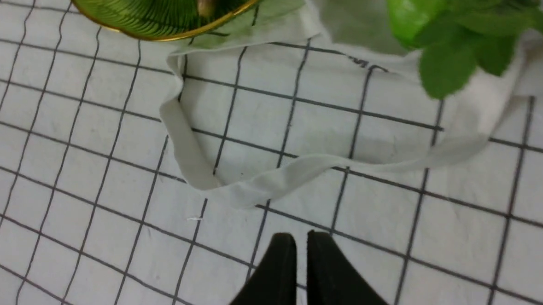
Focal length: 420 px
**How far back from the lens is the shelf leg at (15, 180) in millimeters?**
I don't see any shelf leg in this image.

